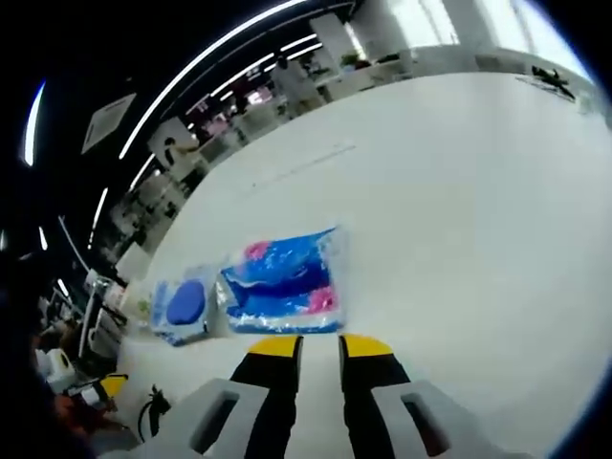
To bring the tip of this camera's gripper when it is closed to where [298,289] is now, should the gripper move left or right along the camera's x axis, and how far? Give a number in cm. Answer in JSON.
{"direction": "left", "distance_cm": 2.6}

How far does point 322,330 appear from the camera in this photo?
155 mm

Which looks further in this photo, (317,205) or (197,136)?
(197,136)

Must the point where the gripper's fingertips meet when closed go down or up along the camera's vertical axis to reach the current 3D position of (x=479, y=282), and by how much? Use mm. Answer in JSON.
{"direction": "up", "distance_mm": 22}

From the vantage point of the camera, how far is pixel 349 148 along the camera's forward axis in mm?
351

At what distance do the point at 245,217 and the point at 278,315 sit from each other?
0.229 metres

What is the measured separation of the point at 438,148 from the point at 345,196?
0.163 metres

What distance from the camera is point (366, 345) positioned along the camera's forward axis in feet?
0.287

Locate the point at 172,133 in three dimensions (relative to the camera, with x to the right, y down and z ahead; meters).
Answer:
(-2.903, -2.154, 2.934)

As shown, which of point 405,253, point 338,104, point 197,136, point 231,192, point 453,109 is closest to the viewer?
point 405,253

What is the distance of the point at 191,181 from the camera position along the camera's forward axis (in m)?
2.667

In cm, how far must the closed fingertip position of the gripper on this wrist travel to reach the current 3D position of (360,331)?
3.1

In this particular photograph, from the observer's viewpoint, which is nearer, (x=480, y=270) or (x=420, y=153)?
(x=480, y=270)

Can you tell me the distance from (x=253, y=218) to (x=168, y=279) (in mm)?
270

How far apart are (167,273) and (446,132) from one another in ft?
2.168

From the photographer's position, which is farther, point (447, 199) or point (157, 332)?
point (157, 332)

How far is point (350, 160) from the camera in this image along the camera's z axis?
12.47 inches

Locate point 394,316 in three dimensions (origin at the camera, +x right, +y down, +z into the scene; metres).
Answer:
(0.060, 0.058, 0.136)

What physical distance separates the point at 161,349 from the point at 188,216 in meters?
0.501

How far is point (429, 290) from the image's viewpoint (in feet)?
0.439

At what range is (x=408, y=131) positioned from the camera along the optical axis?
0.994ft

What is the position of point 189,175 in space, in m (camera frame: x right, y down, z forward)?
(-1.953, -0.991, 2.603)

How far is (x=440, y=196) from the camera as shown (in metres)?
0.184

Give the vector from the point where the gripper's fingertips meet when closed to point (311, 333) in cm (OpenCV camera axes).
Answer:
(-1.4, 2.5, 3.0)

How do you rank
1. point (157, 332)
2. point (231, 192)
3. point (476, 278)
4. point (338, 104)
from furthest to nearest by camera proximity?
point (338, 104) > point (231, 192) > point (157, 332) > point (476, 278)

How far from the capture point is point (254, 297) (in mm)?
199

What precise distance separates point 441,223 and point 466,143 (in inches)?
6.84
